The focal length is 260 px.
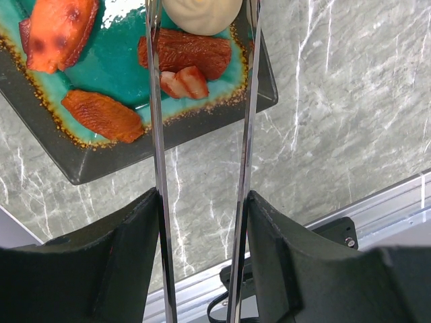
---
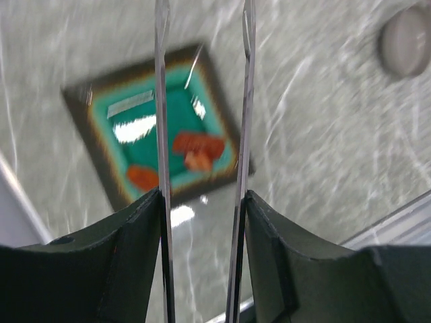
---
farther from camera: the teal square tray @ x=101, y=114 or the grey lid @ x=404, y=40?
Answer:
grey lid
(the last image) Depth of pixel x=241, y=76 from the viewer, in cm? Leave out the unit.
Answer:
40.3
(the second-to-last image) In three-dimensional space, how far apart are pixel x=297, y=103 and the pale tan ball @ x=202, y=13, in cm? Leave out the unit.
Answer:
13.9
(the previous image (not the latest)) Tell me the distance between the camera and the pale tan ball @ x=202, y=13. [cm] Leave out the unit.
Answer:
18.0
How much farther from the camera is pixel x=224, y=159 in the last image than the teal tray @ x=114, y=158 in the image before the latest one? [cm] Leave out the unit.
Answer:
14.7
